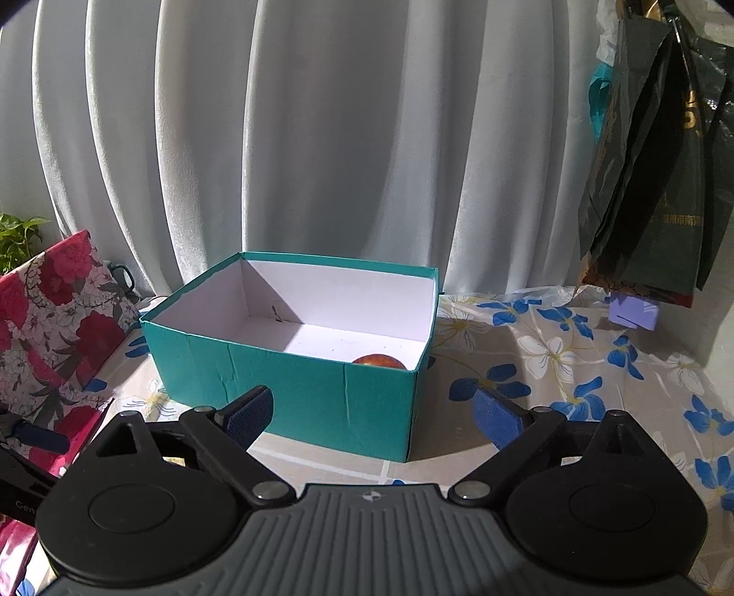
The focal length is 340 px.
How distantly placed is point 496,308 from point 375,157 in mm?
307

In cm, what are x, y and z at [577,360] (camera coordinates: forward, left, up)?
(41.3, -28.8, -7.3)

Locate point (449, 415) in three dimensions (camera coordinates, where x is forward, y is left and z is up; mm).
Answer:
(344, -83, -113)

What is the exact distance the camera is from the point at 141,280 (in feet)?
1.84

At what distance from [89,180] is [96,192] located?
1.13 inches

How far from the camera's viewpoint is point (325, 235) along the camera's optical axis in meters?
0.54

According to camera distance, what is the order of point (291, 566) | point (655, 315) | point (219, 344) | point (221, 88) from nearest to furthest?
1. point (291, 566)
2. point (219, 344)
3. point (655, 315)
4. point (221, 88)

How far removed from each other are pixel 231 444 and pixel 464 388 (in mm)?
345

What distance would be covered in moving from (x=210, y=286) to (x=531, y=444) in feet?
1.39

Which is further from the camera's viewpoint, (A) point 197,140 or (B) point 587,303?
(B) point 587,303

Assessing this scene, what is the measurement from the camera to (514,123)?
16.93 inches

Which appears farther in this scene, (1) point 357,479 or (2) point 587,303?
(2) point 587,303

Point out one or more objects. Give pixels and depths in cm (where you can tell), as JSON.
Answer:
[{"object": "dark bag", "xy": [651, 192], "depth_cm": 26.9}, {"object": "small purple box", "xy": [633, 314], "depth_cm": 36.8}, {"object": "red apple", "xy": [380, 361]}]

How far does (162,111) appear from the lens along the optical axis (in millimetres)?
374

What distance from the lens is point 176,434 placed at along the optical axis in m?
0.08

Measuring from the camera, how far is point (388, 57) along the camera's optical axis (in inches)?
15.66

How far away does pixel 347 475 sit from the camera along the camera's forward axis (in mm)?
279

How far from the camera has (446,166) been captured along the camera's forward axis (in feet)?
1.60
